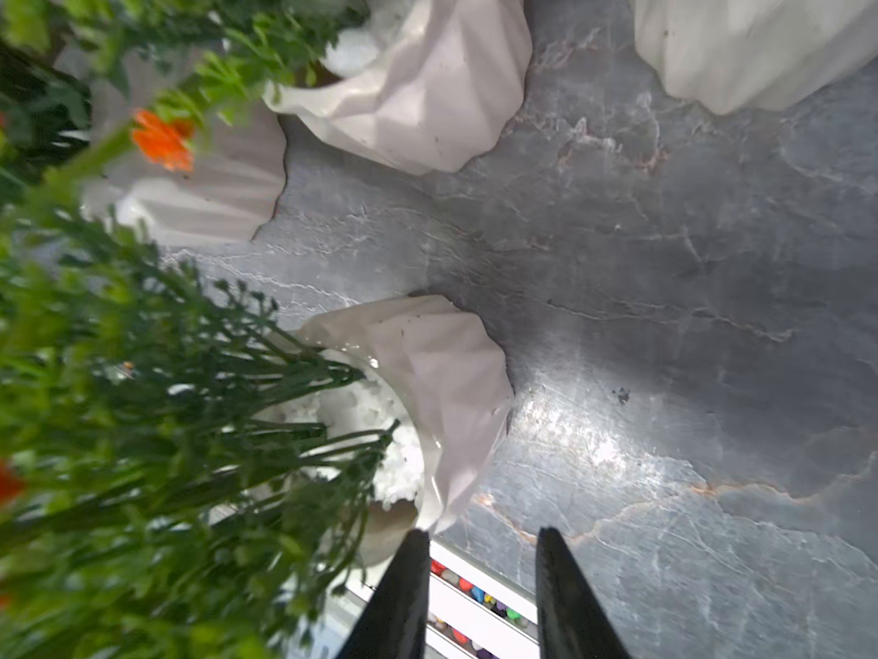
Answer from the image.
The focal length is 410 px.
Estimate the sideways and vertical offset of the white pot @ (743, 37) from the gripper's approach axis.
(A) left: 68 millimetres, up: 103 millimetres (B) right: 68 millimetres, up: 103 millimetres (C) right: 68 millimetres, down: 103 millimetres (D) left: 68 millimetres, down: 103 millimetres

(B) right: 68 millimetres, up: 103 millimetres

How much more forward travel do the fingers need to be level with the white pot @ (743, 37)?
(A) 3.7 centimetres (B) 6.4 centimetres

(B) 6.4 centimetres

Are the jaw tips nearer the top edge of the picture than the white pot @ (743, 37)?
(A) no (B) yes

(A) no

